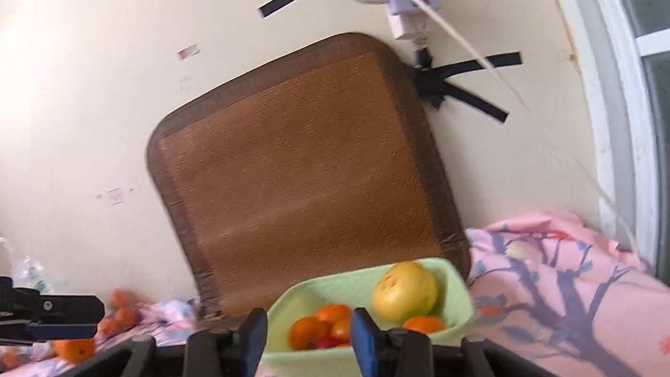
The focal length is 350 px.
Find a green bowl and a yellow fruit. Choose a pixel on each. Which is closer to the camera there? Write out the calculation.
Green bowl: pixel (319, 373), depth ≈ 23.3 cm
Yellow fruit: pixel (405, 293), depth ≈ 30.3 cm
Compare the depths: 23.3 < 30.3
Closer: green bowl
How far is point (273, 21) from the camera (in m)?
0.413
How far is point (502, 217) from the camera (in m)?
0.426
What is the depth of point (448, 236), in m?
0.419
